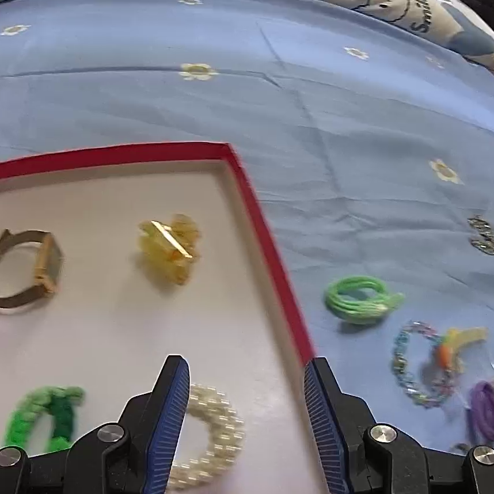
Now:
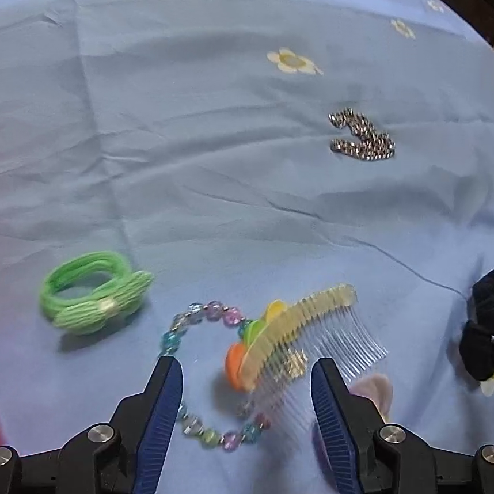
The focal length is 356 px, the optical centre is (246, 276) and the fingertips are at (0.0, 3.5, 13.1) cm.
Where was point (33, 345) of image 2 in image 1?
[319, 325]
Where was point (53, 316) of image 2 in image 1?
[339, 309]
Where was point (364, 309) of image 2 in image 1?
[490, 345]
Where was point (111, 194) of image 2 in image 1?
[357, 241]
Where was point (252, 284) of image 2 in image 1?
[438, 316]
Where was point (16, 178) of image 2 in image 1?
[286, 208]
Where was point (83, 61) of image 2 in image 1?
[321, 134]
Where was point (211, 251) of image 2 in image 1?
[416, 292]
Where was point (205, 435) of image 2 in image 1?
[418, 395]
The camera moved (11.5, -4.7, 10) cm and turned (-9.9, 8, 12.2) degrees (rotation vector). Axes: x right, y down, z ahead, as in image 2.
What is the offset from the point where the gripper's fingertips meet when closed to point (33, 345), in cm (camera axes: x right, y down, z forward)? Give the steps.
Same point in image 1: (319, 325)
Lens distortion: too large to triangulate
Estimated depth ~ 14.0 cm
Right of the camera ~ -9.7 cm
Down from the camera ~ 3.1 cm
Offset = (right, down, depth) - fingertips = (-9.7, 3.1, 14.0) - (0.0, 3.5, 13.1) = (-9.7, -0.4, 0.9) cm
Between the fingers? no
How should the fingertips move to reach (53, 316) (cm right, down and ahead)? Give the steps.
Same point in image 1: (339, 309)
Lens distortion: too large to triangulate
Estimated depth ~ 14.2 cm
Right of the camera ~ -8.6 cm
Down from the camera ~ 1.8 cm
Offset = (right, down, depth) - fingertips = (-8.6, 1.8, 14.2) - (0.0, 3.5, 13.1) = (-8.6, -1.7, 1.1) cm
Between the fingers? no
